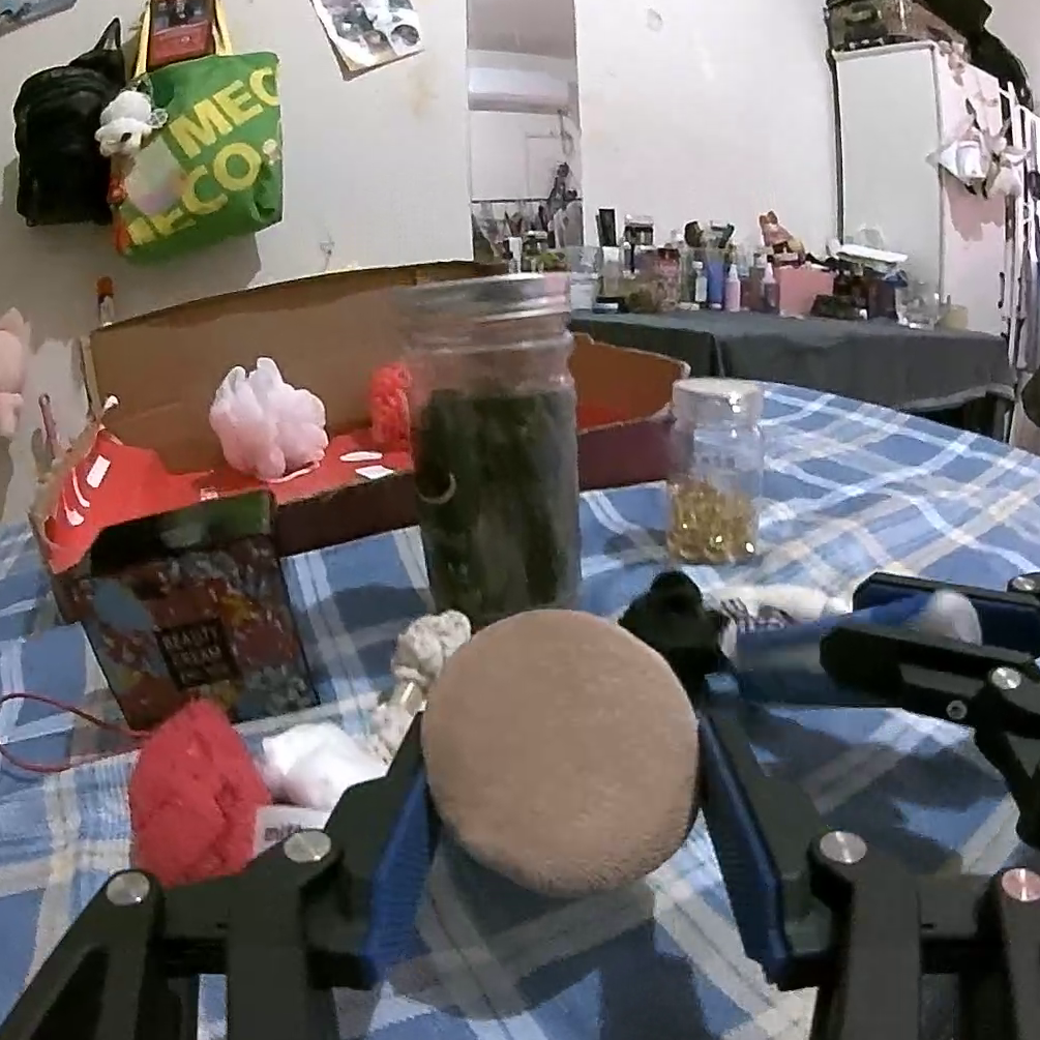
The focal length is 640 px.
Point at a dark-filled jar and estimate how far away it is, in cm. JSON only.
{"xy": [487, 345], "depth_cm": 17.8}
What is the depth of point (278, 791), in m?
0.141
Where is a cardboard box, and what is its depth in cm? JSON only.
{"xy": [148, 457], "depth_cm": 40.5}
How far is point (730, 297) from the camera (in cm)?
145.5
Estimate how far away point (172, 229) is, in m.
0.840
